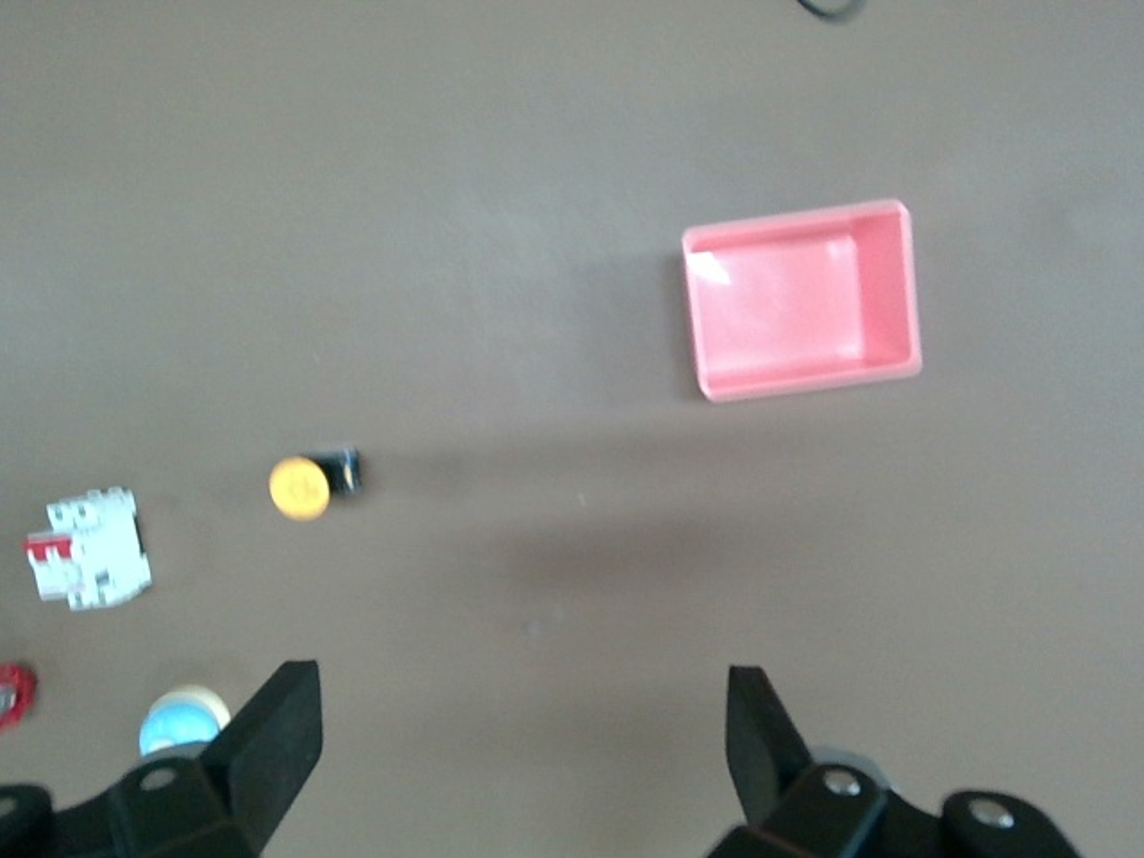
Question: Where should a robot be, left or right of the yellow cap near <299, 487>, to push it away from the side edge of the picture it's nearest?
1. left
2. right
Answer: 1.

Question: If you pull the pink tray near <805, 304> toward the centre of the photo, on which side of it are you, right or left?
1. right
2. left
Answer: 2.

